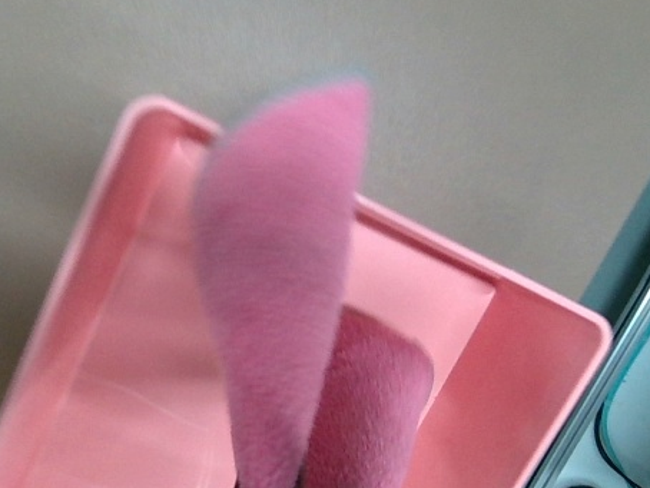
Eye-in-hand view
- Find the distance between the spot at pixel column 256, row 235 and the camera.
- 0.179 m
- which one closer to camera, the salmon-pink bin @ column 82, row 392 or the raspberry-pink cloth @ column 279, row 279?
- the raspberry-pink cloth
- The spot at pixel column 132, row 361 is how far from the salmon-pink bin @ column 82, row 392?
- 0.038 m
